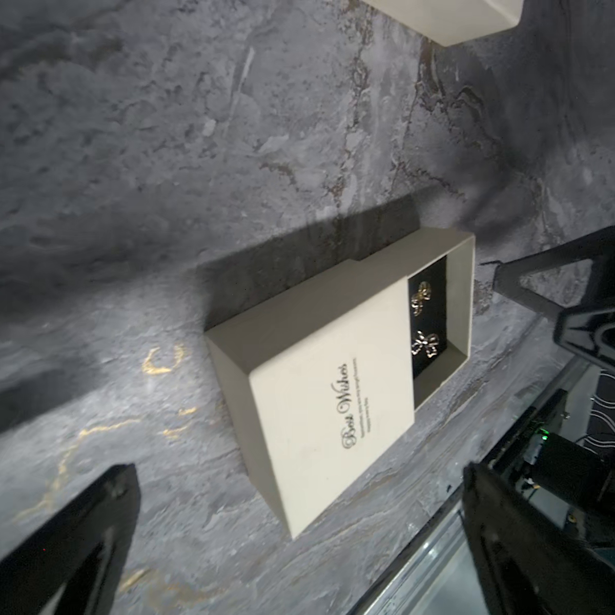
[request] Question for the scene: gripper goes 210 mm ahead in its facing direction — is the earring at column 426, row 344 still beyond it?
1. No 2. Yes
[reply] 1.
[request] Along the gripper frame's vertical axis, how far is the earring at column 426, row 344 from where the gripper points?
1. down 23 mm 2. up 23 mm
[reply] 1.
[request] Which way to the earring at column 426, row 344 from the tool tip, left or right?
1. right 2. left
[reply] 1.
